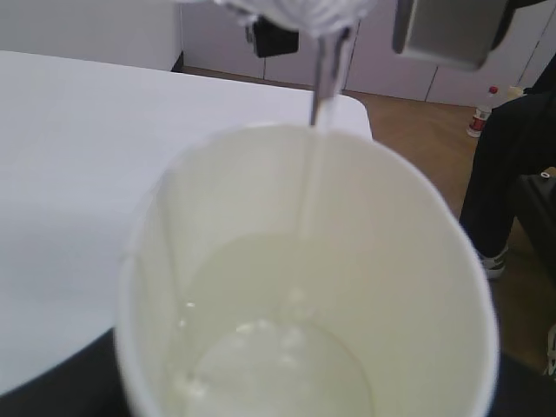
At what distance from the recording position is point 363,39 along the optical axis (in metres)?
2.034

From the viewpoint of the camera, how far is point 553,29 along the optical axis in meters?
1.957

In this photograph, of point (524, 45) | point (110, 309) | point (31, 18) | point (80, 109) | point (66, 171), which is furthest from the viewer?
point (524, 45)

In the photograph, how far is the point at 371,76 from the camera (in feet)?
7.087

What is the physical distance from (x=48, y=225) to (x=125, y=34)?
117.7 cm

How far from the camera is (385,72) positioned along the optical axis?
2140 millimetres

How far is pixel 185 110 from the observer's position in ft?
1.414

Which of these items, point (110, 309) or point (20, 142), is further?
point (20, 142)

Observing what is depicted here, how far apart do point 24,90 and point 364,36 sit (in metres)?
1.843

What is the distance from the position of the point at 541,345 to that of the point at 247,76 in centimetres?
167.4

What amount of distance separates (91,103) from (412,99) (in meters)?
2.035

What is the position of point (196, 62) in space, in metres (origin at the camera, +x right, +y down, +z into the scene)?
(-0.404, -0.657, 2.131)

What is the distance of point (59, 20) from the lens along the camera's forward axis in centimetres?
92.6

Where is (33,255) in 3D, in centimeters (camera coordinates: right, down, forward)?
(-15.4, 3.9, 27.2)

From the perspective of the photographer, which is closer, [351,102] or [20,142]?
[20,142]

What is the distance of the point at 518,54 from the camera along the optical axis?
80.51 inches

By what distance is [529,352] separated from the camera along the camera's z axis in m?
1.126

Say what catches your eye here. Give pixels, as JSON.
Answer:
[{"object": "water", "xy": [317, 140]}]
